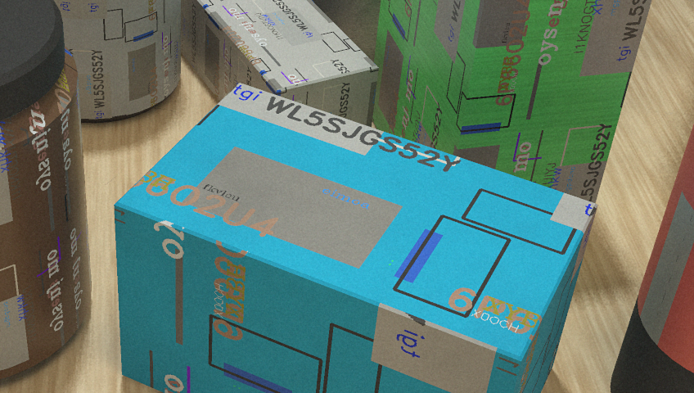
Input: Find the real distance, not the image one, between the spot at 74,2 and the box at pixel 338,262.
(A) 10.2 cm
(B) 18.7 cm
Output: B
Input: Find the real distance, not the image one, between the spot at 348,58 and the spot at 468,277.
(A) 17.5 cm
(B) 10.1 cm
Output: A
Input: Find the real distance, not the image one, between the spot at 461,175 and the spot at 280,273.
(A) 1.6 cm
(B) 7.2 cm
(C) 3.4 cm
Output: B
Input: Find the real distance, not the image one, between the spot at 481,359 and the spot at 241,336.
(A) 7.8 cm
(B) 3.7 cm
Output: A
